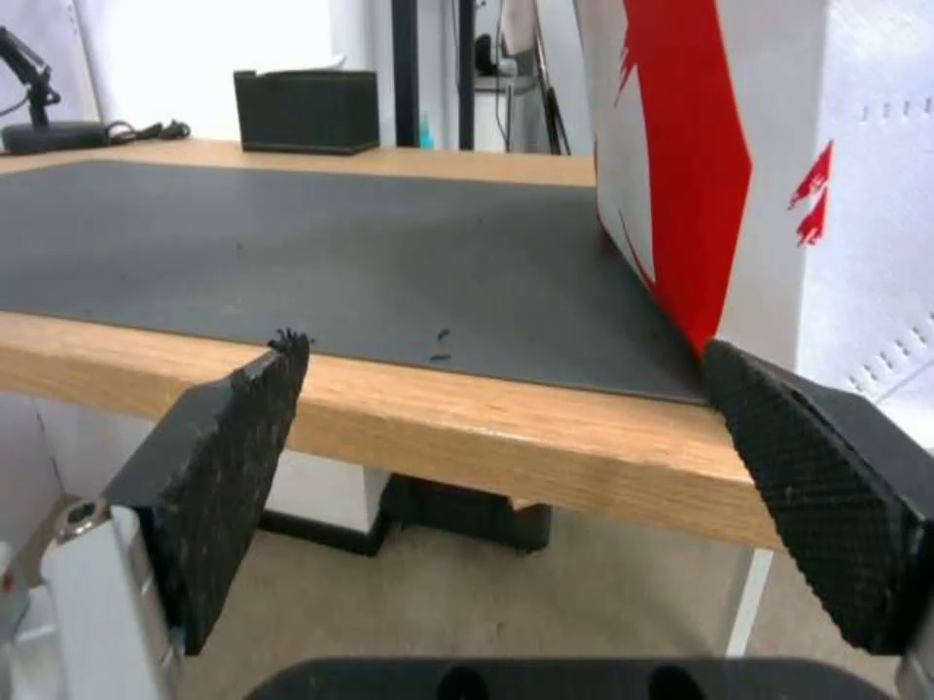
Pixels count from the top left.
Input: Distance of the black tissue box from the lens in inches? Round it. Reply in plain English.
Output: Roughly 30 inches.
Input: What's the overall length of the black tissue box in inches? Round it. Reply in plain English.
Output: That's around 9 inches.
